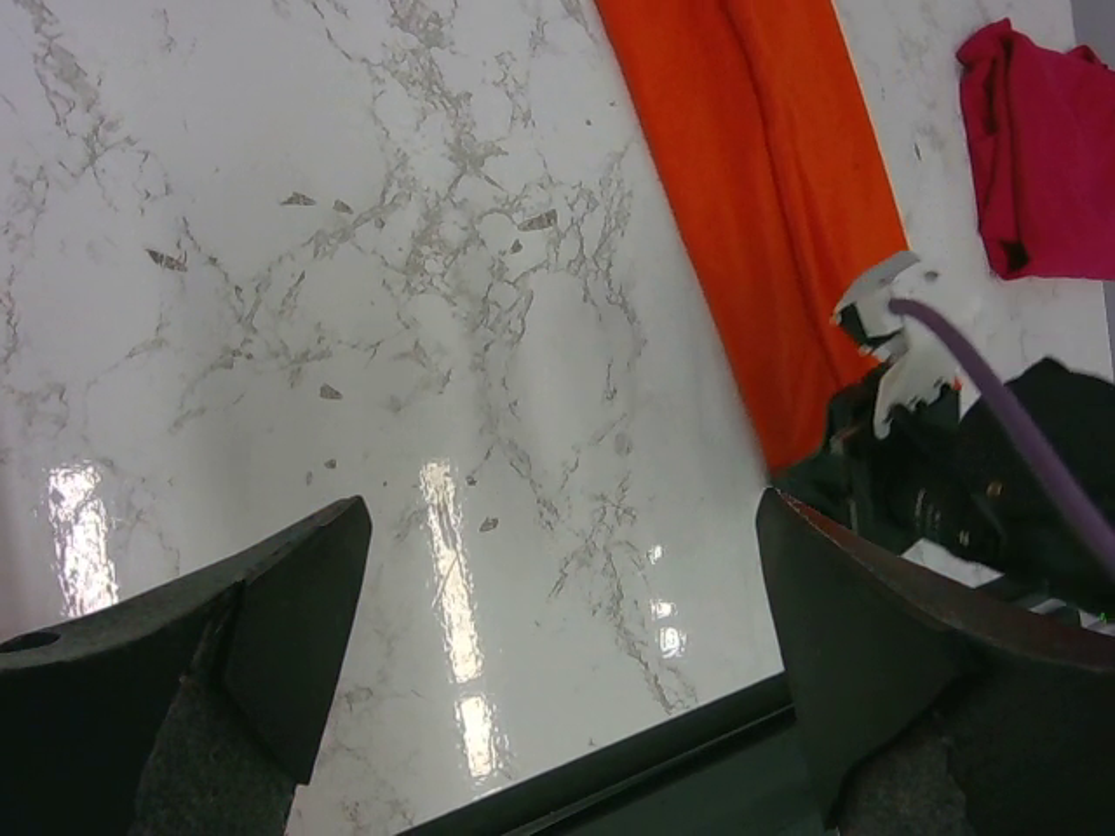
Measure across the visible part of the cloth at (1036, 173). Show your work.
Real span: about 19.2 cm
Edges: (1036, 46), (1036, 274)
Apparent span = 274 - 46 = 228 px
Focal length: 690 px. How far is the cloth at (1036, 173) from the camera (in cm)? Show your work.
Distance = focal length * real span / apparent span = 690 * 19.2 / 228 = 58.1 cm
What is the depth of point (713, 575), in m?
0.429
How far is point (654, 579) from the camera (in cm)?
40.7
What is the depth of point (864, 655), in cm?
9.5
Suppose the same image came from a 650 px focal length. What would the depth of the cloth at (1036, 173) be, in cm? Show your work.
Distance = focal length * real span / apparent span = 650 * 19.2 / 228 = 54.7 cm
